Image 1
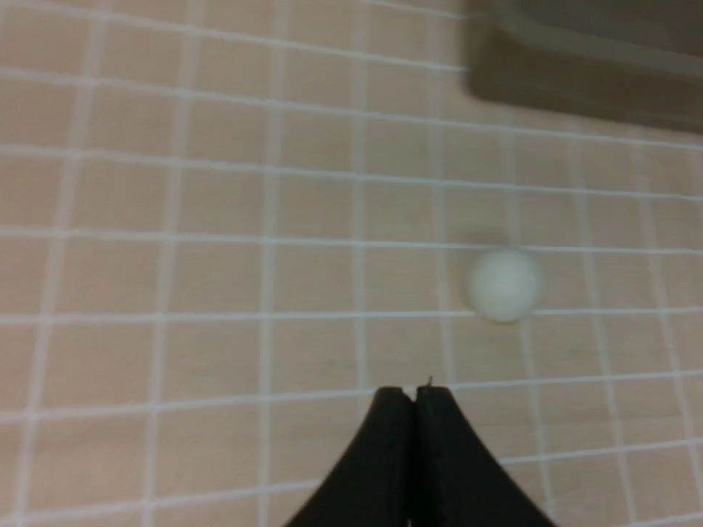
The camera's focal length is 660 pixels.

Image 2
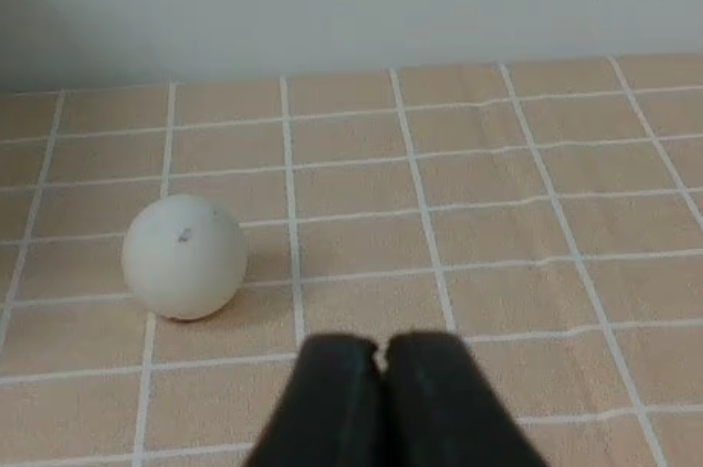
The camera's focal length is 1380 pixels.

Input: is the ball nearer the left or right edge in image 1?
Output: Right.
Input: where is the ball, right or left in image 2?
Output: Left.
